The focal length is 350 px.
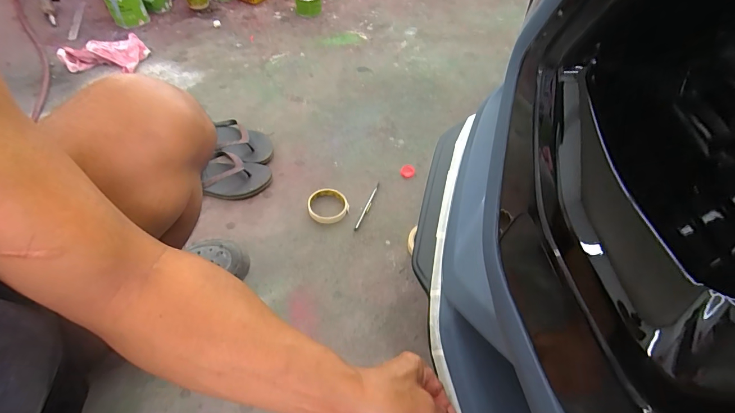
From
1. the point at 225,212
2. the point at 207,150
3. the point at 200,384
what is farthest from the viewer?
the point at 225,212

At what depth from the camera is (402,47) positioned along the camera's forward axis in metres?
1.18

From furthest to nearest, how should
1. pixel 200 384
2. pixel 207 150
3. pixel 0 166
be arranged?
1. pixel 207 150
2. pixel 200 384
3. pixel 0 166

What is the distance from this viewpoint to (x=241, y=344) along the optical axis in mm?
285

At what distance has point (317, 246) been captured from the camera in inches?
27.49

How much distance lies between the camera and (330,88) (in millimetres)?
1013

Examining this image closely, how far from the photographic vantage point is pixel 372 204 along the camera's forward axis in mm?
780

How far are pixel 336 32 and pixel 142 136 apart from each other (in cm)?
102.9

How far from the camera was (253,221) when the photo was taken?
2.389 ft

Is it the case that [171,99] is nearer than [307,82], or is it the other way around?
[171,99]

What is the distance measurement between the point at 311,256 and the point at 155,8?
3.813 feet

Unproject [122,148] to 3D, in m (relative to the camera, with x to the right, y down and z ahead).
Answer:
(-0.224, -0.053, 0.316)

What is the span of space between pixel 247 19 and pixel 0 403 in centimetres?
132.3

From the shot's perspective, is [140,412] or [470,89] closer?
[140,412]

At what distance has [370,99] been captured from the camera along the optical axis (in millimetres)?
1009

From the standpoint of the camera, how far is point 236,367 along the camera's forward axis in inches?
11.08

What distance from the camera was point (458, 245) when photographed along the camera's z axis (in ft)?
1.46

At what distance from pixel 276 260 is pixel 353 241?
0.16 metres

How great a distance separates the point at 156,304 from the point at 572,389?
376 mm

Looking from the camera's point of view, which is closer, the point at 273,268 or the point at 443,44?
the point at 273,268

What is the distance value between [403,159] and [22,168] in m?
0.73

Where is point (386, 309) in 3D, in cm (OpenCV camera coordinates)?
(3.5, 18.9, 63.4)

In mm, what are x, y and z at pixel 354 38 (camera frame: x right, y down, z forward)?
(-45, -572, 1175)
